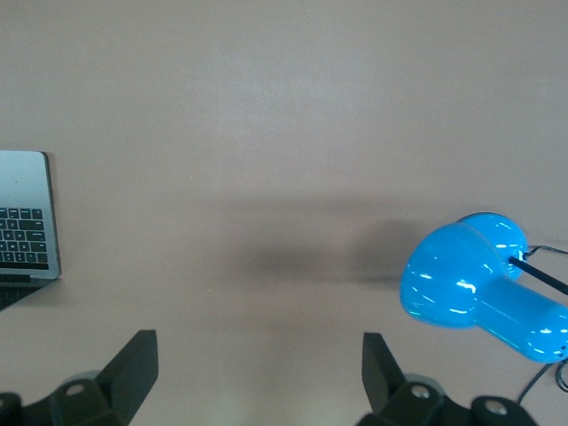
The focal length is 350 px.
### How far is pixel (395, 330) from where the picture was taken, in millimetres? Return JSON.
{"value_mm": 594}

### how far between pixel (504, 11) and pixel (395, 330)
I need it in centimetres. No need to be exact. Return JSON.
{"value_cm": 51}

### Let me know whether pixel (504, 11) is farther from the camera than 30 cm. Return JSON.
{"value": true}

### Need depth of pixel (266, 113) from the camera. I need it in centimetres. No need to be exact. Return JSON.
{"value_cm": 53}

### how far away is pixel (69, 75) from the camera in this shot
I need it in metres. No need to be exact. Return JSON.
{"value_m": 0.52}

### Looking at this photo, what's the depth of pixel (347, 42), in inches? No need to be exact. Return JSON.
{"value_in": 20}

